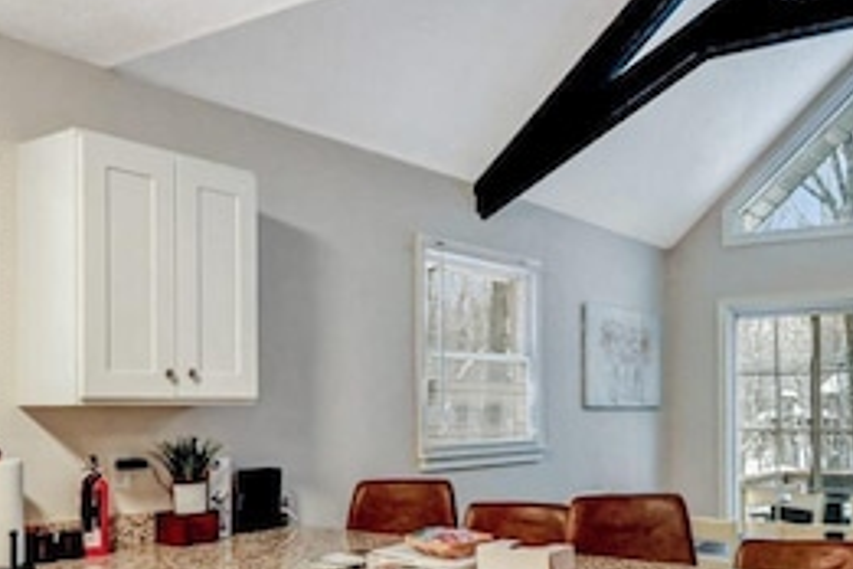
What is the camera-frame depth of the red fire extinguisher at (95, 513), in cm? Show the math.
Opposite edges: (95, 455), (98, 557)
True span across the line of sight: about 31.2 cm
Span in pixels = sqrt((98 - 95)^2 + (557 - 455)^2) = 102 px
Focal length: about 950 px
Depth = focal length * true span / span in pixels = 950 * 31.2 / 102 = 290.6 cm
